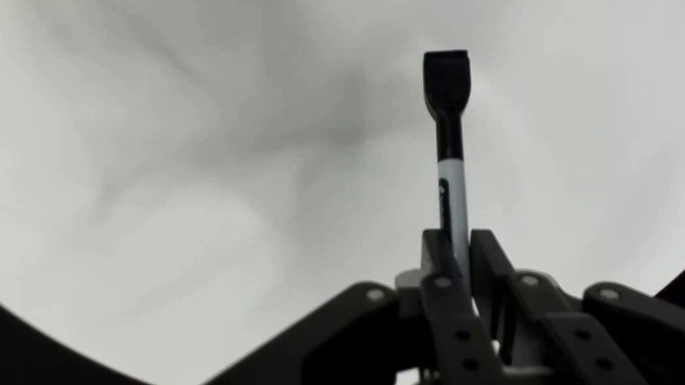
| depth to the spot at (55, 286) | 35.8 cm. |
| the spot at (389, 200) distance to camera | 32.0 cm. |
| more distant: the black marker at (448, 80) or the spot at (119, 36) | The spot at (119, 36). |
